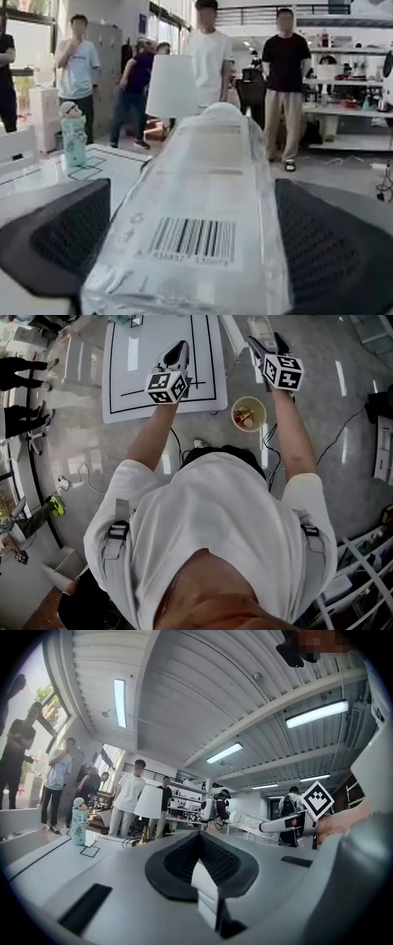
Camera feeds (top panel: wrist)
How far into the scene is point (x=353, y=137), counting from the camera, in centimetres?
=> 289.7 centimetres
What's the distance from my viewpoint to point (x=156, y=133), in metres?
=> 3.573 metres
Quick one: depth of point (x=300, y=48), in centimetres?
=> 201.6 centimetres
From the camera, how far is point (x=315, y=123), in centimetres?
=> 298.2 centimetres
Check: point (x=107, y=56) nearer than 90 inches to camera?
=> no
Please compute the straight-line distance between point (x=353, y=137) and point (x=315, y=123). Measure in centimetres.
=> 62.8 centimetres
